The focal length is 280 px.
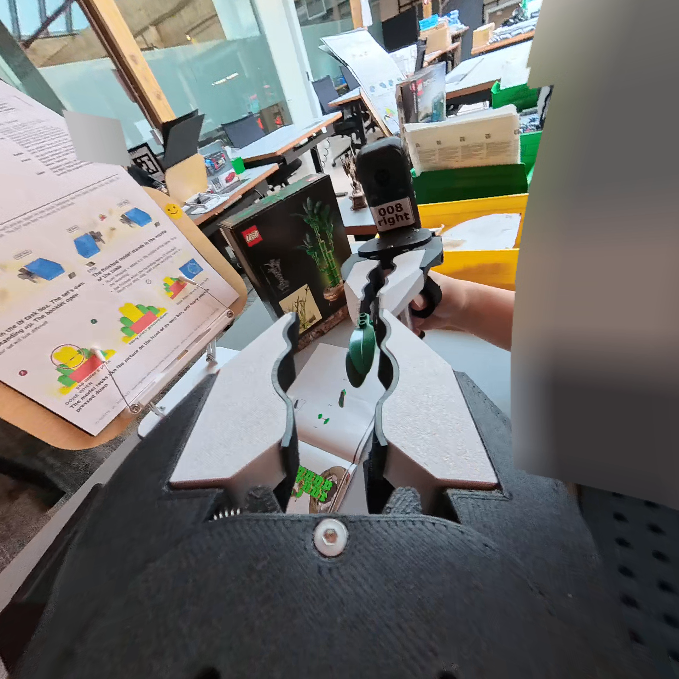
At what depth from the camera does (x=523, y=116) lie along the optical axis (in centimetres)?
103.0

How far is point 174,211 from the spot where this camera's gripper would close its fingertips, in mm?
438

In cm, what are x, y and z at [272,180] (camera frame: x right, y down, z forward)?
(-71.7, -170.1, 304.9)

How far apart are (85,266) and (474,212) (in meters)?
0.70

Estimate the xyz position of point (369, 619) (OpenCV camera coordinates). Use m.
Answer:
(0.004, 0.041, 0.041)

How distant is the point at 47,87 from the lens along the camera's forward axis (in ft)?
9.58

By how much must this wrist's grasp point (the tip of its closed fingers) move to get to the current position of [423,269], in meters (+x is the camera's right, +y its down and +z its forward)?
(0.064, -0.039, 0.062)

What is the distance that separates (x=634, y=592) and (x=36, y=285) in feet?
2.16

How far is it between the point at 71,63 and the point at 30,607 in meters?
4.80

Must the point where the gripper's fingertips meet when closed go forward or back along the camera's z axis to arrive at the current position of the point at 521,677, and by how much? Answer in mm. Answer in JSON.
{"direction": "back", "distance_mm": 116}

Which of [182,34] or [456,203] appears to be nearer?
[456,203]

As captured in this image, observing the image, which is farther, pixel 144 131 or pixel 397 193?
pixel 144 131

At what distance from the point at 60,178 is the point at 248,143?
3.42 m

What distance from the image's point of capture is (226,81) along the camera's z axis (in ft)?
14.44

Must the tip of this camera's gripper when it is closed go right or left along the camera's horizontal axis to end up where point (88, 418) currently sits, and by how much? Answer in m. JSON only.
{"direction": "left", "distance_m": 0.307}

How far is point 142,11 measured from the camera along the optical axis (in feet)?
11.43

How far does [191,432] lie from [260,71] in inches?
268.53

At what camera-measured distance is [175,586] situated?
0.04m

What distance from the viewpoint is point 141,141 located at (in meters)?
3.30

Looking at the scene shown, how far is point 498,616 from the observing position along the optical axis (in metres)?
0.04

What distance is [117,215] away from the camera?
15.52 inches

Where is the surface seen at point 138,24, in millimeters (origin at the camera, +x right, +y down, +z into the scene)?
(-2442, -3836, 3467)

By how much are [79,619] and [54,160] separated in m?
0.52

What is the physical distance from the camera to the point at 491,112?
1.962ft

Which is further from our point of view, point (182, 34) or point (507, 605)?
point (182, 34)

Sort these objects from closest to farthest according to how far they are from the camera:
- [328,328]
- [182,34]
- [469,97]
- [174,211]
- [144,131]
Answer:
[174,211] < [328,328] < [469,97] < [144,131] < [182,34]

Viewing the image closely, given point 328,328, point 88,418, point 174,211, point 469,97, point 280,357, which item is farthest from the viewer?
point 469,97
